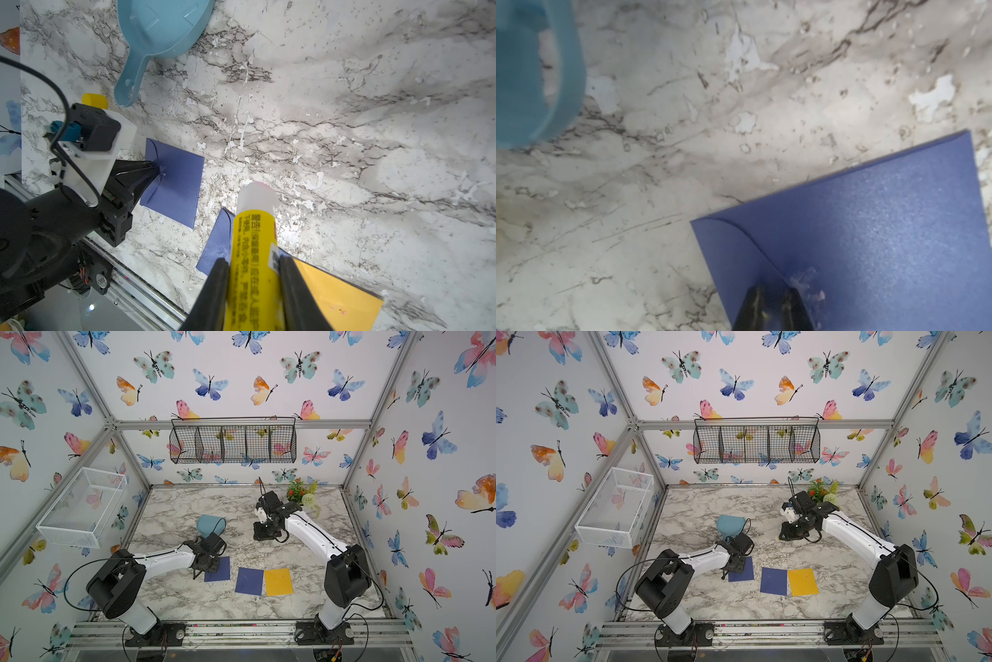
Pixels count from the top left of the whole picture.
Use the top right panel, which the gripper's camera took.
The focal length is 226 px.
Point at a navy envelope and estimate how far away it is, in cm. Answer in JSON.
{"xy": [880, 242], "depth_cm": 9.1}
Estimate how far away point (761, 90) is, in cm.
8.7
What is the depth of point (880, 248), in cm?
9.2
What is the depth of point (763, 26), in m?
0.083
